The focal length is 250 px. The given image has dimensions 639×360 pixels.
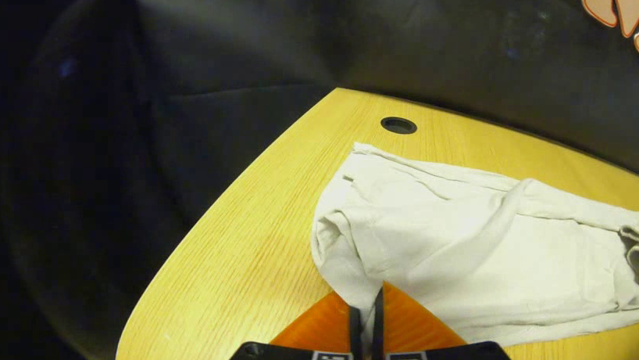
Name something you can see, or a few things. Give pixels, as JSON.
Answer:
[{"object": "yellow wooden table", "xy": [237, 268]}]

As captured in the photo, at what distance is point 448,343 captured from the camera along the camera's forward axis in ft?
0.229

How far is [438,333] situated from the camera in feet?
0.259

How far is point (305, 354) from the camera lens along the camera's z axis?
0.219 ft

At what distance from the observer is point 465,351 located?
56 mm

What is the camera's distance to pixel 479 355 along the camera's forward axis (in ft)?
0.167
